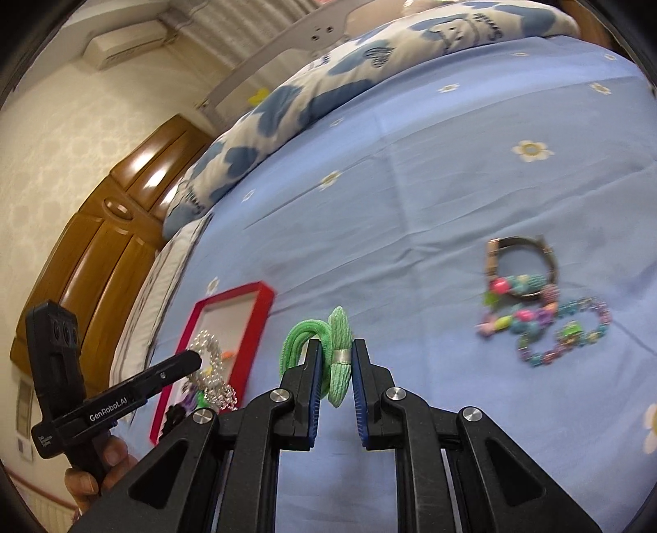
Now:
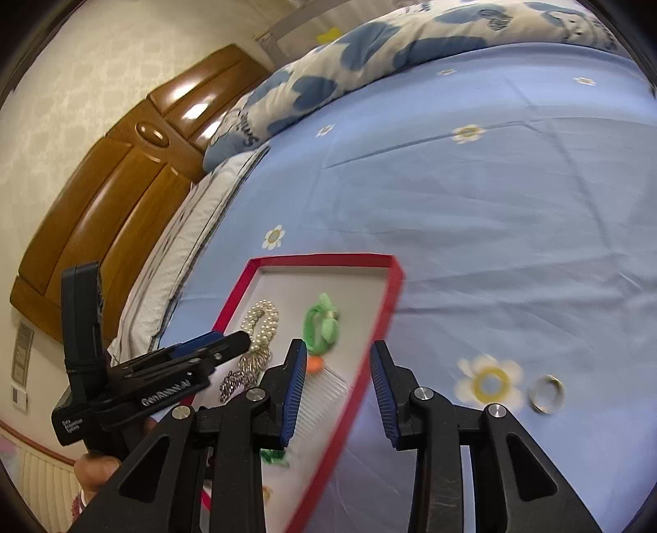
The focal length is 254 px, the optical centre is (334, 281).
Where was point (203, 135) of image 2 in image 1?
[161, 206]
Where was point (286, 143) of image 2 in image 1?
[223, 209]
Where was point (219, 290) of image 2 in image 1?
[181, 330]
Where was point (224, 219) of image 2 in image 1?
[183, 278]
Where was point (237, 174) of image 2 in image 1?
[189, 240]
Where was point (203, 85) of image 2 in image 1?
[157, 158]
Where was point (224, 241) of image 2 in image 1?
[183, 295]
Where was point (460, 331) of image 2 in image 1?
[298, 317]
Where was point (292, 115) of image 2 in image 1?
[227, 183]
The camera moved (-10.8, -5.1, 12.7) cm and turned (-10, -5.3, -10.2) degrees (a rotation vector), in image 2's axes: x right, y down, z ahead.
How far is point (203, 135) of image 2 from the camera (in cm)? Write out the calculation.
In image 1: (161, 206)
Lens distortion: too large to triangulate
Depth by eye ~ 91.0 cm
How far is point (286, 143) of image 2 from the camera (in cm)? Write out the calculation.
In image 1: (223, 209)
Lens distortion: too large to triangulate
Depth by eye ~ 61.5 cm
